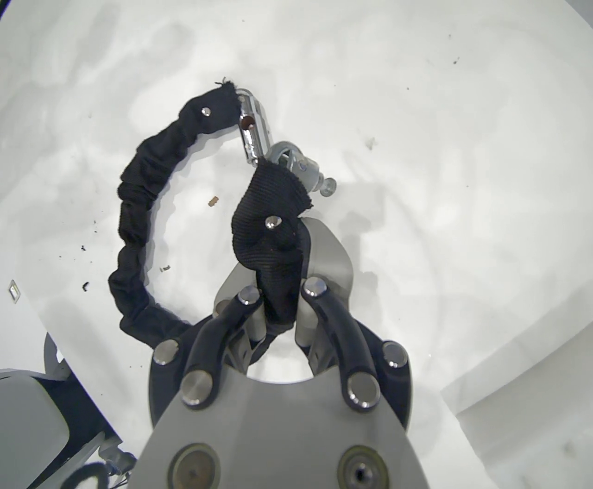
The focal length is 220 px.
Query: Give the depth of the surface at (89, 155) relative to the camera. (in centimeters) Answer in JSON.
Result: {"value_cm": 22.0}
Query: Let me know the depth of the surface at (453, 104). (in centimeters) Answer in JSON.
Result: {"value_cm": 14.8}
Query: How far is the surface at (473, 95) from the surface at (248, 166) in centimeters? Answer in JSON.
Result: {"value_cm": 17.5}
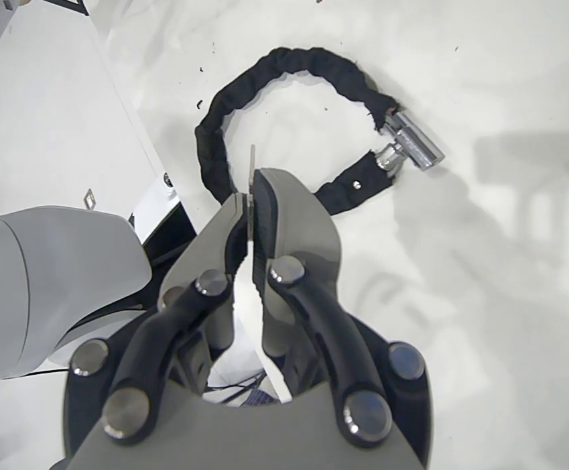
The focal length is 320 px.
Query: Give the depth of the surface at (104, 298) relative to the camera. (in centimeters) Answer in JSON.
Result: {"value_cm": 45.7}
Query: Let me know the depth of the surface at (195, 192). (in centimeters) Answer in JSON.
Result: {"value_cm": 41.2}
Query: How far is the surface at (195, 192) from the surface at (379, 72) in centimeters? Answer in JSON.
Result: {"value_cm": 26.4}
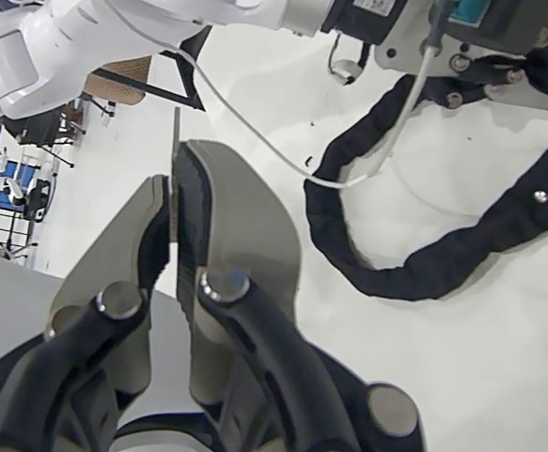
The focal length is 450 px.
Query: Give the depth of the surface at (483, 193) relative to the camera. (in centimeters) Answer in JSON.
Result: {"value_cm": 33.2}
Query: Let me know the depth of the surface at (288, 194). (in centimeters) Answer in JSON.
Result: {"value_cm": 51.4}
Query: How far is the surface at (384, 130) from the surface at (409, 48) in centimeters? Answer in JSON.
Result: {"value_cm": 14.6}
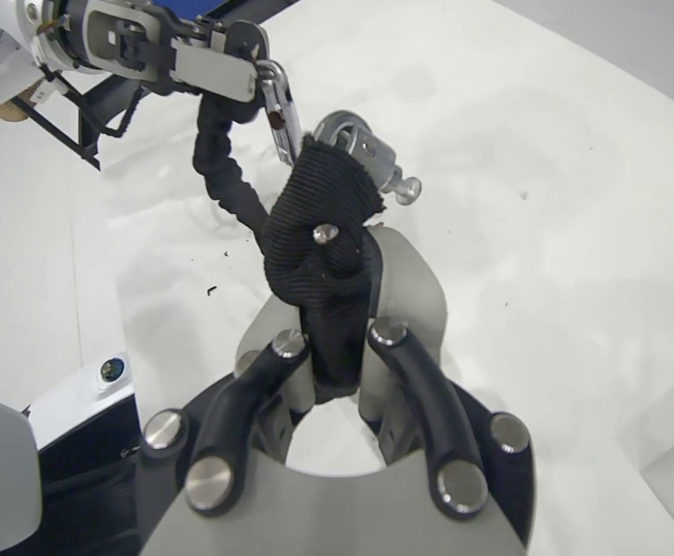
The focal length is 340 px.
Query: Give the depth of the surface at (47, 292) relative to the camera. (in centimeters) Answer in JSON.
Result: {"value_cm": 147.1}
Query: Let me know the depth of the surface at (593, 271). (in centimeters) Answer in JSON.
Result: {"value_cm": 25.3}
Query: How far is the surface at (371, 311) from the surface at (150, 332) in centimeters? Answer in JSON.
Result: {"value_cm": 34.0}
